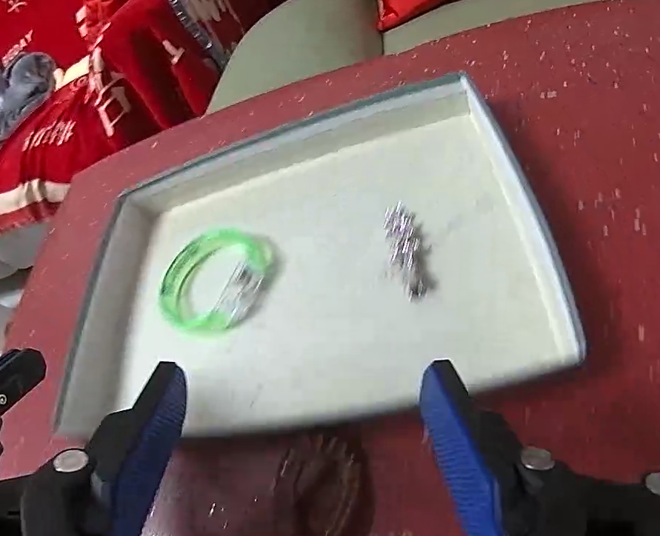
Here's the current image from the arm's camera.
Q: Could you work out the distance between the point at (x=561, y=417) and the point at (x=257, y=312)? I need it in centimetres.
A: Estimated: 17.9 cm.
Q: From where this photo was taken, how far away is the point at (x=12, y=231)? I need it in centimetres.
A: It's about 104.2 cm away.
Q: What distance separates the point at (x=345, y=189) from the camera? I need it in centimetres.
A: Somewhere near 30.4 cm.
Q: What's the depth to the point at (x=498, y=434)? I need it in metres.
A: The point at (x=498, y=434) sits about 0.087 m away.
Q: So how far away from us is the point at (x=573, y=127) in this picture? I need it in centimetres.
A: 26.6 cm from the camera.
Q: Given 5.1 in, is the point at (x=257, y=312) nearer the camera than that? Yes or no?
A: no
